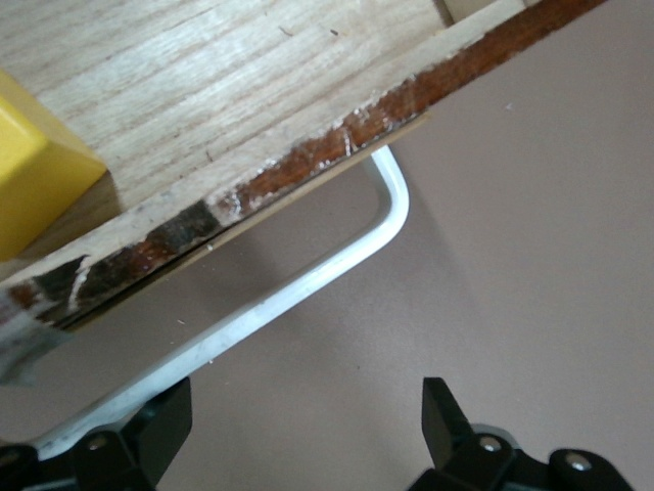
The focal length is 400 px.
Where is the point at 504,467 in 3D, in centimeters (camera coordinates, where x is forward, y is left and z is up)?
(9.7, -4.3, -5.4)

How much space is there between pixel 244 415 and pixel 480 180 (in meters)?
0.246

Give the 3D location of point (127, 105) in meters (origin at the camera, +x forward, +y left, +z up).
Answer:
(0.144, 0.074, 0.053)

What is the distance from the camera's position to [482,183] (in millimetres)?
307

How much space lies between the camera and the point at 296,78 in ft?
0.511

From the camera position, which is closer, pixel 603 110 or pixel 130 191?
pixel 130 191

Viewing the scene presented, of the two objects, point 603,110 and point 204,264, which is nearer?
point 204,264

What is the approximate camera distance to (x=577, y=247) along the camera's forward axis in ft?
1.069

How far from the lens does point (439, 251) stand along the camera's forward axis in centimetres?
30.0

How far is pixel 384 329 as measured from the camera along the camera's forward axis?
0.292 meters

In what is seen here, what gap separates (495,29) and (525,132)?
0.243 metres

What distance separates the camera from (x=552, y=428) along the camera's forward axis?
32.3 cm

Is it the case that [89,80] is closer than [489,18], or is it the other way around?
[489,18]

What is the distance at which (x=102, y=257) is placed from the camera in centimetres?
9.6

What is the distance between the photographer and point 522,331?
0.316m

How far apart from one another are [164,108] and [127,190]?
0.109 ft

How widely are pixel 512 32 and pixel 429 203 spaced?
19.8 cm

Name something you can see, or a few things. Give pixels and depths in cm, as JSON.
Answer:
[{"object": "handle", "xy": [307, 286], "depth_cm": 13.2}]
